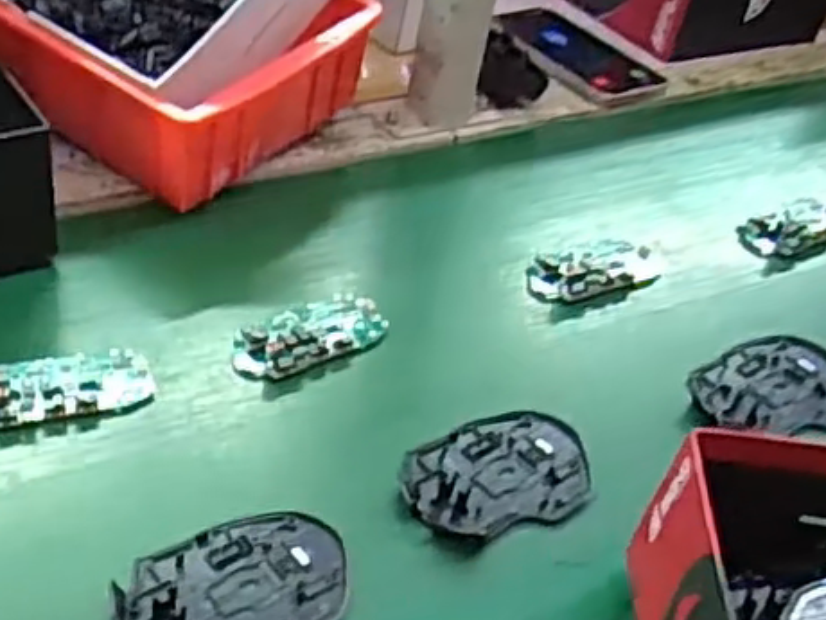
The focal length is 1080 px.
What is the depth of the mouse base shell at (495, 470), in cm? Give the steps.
Opposite edges: (403, 503), (585, 452)
Actual span ≈ 10.0 cm
Span in pixels = sqrt((585 - 403)^2 + (503 - 452)^2) = 189 px
Depth = focal length * actual span / span in pixels = 1080 * 10.0 / 189 = 57.1 cm
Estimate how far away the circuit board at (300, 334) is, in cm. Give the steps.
Opposite edges: (232, 366), (379, 311)
Actual span ≈ 9.3 cm
Span in pixels = sqrt((379 - 232)^2 + (366 - 311)^2) = 157 px
Depth = focal length * actual span / span in pixels = 1080 * 9.3 / 157 = 64.0 cm
